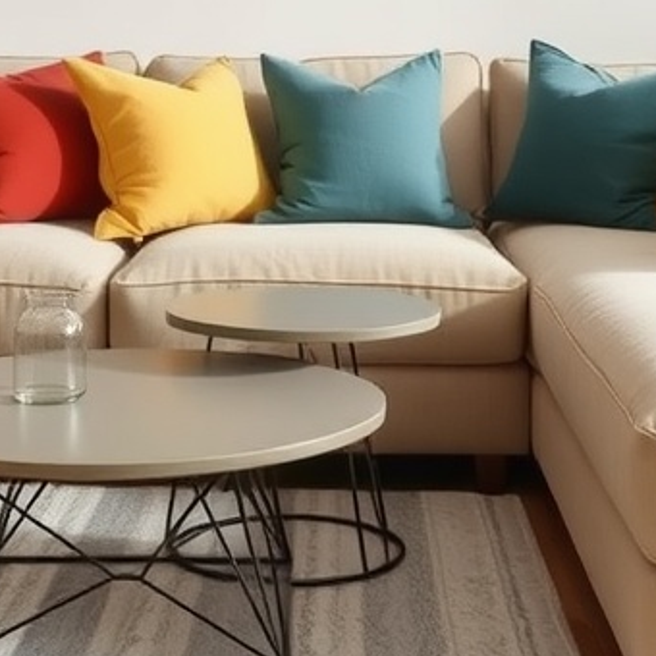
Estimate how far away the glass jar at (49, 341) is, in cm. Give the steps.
Edge pixels: (49, 292), (49, 405)
True size ≈ 17.1 cm
Size in the image = 405 − 292 = 113 px
Focal length ≈ 1710 px
Depth = focal length × true size ÷ size in the image = 1710 × 17.1 ÷ 113 = 258.8 cm
